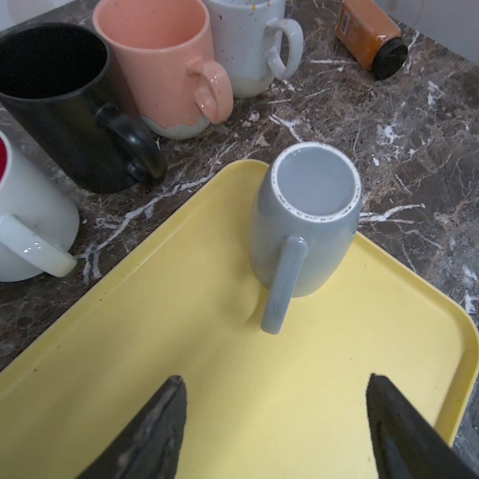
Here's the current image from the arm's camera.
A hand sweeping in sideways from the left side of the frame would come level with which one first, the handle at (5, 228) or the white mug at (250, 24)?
the handle
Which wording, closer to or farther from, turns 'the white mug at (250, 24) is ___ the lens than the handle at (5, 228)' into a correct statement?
farther from
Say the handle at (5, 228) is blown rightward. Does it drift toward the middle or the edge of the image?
the middle
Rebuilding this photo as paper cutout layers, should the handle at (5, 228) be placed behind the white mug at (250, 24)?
no
